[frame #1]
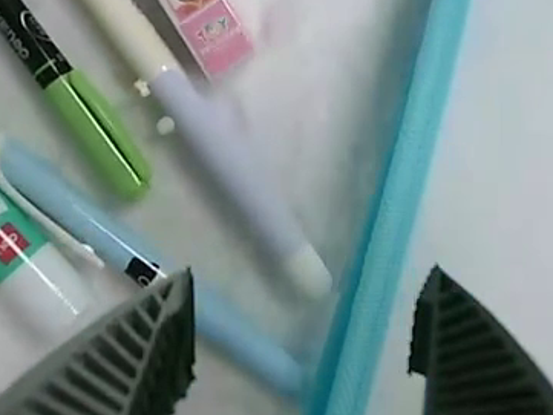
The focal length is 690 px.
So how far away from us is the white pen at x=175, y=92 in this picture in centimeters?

17.1

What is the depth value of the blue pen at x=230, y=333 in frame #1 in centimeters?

19.7

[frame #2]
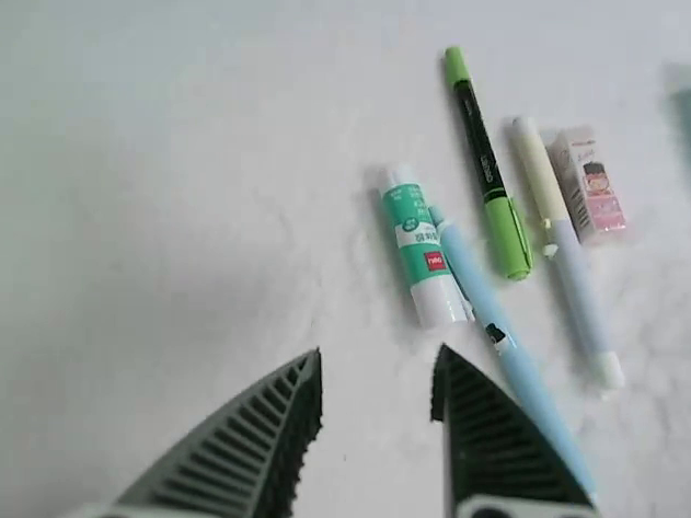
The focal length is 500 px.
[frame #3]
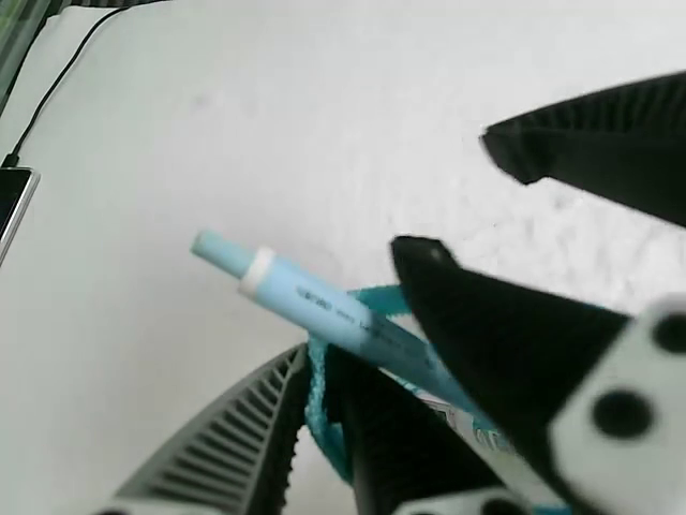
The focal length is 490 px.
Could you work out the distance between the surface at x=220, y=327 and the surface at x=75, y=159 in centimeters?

16.8

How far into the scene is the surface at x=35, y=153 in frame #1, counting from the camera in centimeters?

18.1

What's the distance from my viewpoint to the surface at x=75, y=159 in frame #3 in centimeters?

35.8

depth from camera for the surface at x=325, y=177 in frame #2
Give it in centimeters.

21.7

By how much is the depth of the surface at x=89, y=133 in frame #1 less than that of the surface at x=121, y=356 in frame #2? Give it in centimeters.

3.0

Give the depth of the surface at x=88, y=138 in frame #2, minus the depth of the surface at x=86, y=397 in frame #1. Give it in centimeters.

12.2

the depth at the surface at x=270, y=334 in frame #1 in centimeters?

20.4

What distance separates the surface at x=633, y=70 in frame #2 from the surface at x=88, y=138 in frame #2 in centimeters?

24.9

